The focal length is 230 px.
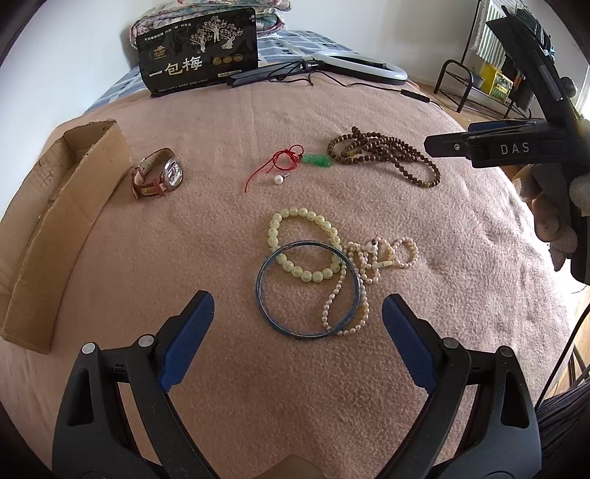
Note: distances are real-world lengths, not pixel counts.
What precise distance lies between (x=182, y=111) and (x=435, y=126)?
41.9cm

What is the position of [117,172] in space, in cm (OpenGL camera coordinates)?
(-20.0, 6.7, -19.0)

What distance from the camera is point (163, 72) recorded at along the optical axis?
0.297 m

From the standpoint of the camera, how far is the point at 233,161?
22.0 cm

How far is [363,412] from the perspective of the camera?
0.106m

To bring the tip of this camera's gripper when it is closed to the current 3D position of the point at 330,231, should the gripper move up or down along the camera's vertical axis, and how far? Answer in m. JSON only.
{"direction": "up", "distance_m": 0.035}

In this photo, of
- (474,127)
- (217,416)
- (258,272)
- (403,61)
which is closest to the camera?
(217,416)

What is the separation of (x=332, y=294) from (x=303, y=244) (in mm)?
43

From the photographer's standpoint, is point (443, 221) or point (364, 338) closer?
point (364, 338)

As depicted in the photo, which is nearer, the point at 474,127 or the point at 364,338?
the point at 364,338

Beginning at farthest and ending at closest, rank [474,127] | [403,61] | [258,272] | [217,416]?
[403,61]
[474,127]
[258,272]
[217,416]

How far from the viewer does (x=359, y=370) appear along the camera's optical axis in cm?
12.3

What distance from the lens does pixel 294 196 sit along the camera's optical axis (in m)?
0.197

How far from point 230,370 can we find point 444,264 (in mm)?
187

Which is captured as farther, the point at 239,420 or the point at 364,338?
the point at 364,338

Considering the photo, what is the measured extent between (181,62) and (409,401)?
0.553m

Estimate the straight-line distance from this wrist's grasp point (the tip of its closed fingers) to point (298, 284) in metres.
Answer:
0.023

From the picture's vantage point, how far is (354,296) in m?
0.151

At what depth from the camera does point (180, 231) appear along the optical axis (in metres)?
0.171

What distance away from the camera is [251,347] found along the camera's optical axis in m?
0.128

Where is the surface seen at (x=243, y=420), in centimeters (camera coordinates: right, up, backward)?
(-3.2, -11.6, -10.1)

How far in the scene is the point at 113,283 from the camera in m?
0.140

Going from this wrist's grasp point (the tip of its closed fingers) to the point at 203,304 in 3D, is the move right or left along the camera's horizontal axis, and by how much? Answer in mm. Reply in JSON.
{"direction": "left", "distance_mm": 45}

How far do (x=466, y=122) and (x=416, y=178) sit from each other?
1.575 m

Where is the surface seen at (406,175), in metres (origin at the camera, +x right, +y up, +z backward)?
(0.118, 0.061, -0.219)

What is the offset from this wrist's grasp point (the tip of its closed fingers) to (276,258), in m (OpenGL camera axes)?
(-0.014, 0.016, -0.032)

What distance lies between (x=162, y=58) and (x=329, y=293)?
47.8cm
